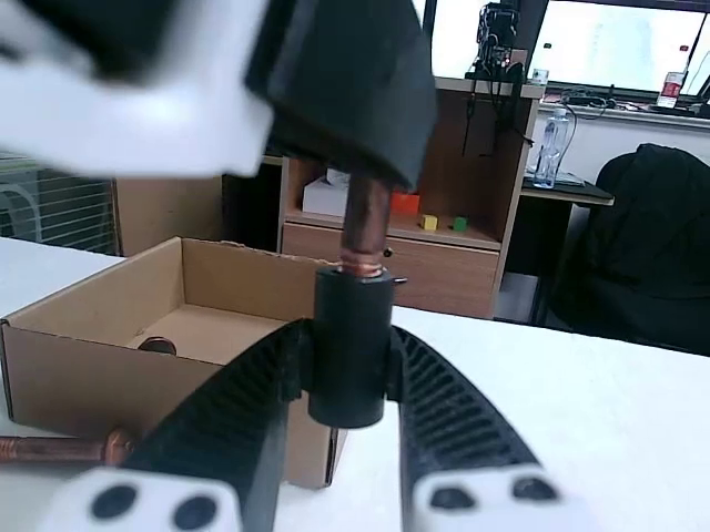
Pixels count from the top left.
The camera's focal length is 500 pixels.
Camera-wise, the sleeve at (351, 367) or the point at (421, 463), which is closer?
The point at (421, 463).
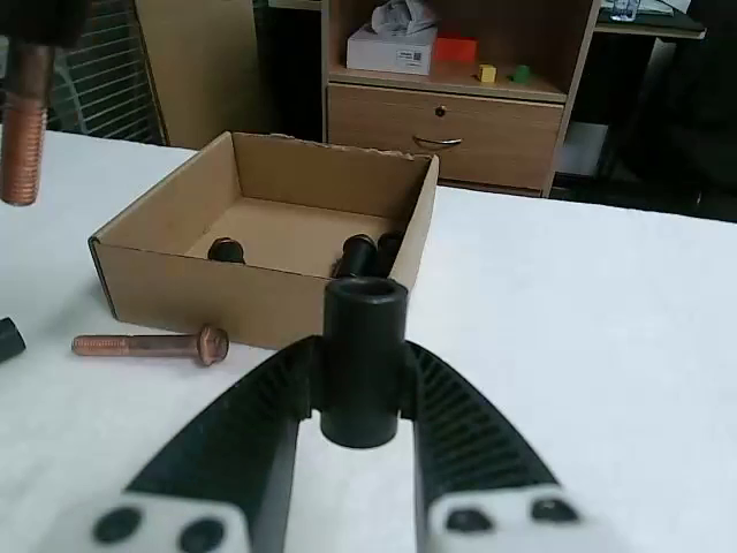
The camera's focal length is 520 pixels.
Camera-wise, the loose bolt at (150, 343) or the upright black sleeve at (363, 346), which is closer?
The upright black sleeve.
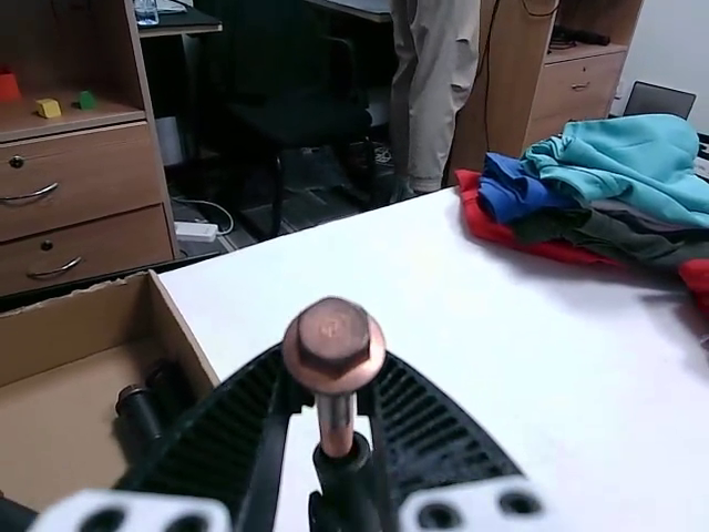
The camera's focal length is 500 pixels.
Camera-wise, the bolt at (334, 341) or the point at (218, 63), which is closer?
The bolt at (334, 341).
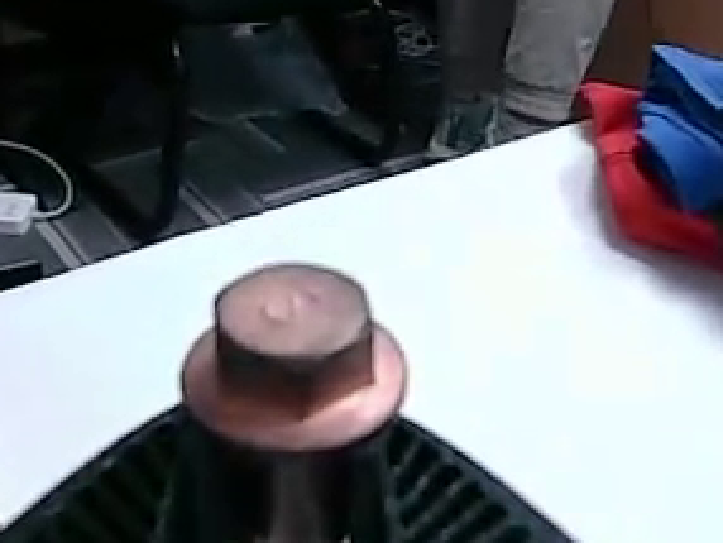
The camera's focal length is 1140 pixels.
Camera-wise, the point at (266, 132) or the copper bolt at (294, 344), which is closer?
The copper bolt at (294, 344).
